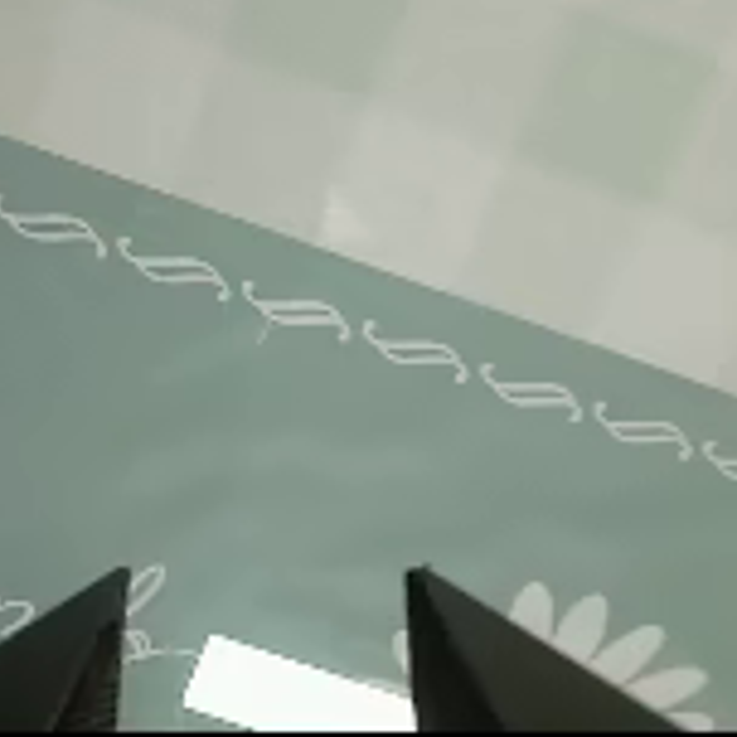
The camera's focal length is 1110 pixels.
Q1. Camera distance of the point at (433,351)?
A1. 31.7 centimetres

Q2. Length of the straight line joining the point at (162,666) and the point at (715,307)?
A2. 19.7 centimetres

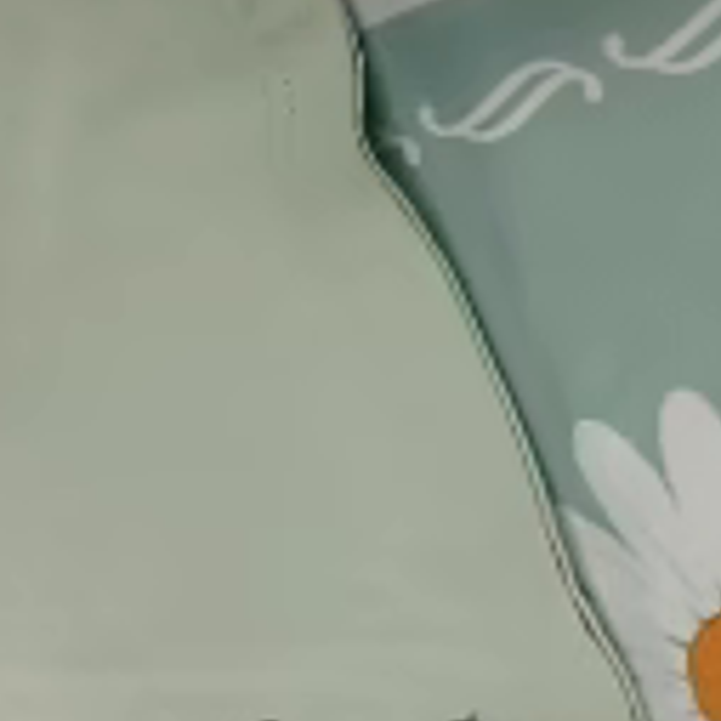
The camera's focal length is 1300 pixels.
Q3. Camera distance of the point at (405,684)?
A3. 29.3 centimetres

Q4. Length of the straight line joining the point at (144,593) and the point at (269,701)?
A4. 4.2 centimetres

